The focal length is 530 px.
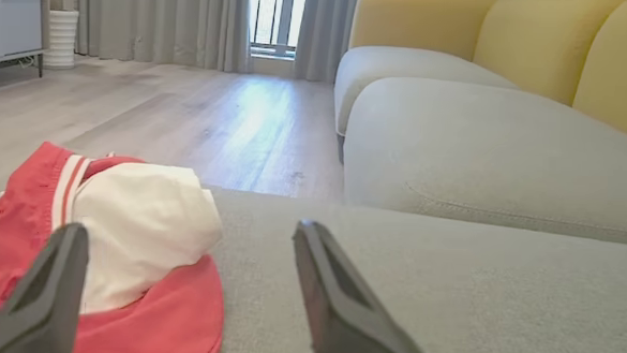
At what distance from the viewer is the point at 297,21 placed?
388.9 cm

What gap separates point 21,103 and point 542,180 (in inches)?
84.96

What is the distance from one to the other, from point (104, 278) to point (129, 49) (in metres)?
3.878

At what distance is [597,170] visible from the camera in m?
0.855

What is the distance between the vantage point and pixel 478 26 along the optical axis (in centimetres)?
282.8

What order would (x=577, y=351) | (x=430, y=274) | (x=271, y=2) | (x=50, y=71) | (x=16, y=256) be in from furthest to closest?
(x=271, y=2)
(x=50, y=71)
(x=430, y=274)
(x=577, y=351)
(x=16, y=256)

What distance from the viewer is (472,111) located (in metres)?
1.194

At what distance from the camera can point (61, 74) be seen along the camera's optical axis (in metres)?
2.928

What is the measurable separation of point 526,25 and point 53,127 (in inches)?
73.28

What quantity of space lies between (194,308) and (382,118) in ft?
3.186

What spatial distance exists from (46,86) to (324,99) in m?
1.573

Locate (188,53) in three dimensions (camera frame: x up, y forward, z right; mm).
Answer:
(923, 3834, -922)

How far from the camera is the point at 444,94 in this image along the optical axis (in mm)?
1379

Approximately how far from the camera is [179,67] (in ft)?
12.545

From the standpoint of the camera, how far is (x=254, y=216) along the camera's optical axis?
1.517 feet

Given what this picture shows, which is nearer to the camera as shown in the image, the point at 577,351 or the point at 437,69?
the point at 577,351

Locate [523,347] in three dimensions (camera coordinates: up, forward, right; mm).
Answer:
(-99, 333, 119)

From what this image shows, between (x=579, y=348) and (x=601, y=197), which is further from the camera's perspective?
(x=601, y=197)

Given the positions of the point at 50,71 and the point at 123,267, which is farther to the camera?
the point at 50,71

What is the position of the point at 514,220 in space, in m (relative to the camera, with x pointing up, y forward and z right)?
(-0.056, 0.721, 0.244)

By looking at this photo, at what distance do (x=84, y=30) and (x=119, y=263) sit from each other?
4.034 meters

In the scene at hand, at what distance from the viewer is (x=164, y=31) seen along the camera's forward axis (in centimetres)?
379.6

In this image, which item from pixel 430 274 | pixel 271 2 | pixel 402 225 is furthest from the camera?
pixel 271 2
